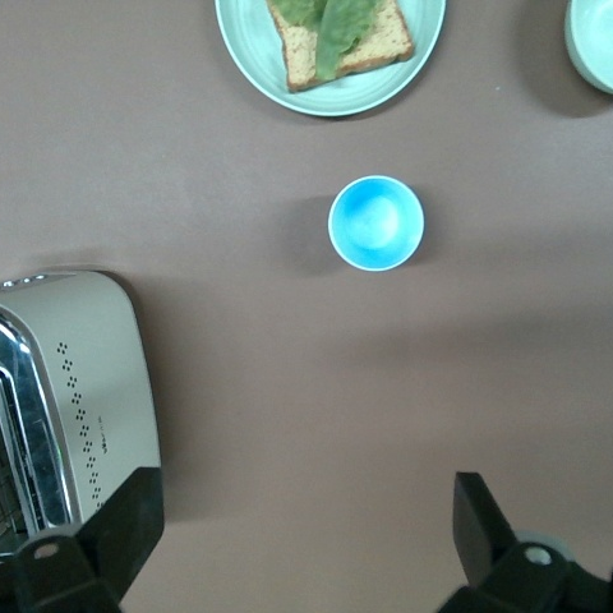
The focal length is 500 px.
(1) what's the side-to-side gap from the fingers to the plate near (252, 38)
[mm]
Solution: 69 left
(2) In this camera frame, is the blue cup near (377, 213) above or below where the gripper is pointing, i.e. should it move up or down?
Solution: up
(3) Sideways, where's the blue cup near (377, 213) compared to the fingertips (mm)?
Solution: 45 right
(4) Project the fingertip-to-toaster vector onto the approach axis: how long is it (mm)?
Solution: 175
(5) You're trying to reach the toaster. Move left or right?
Solution: left
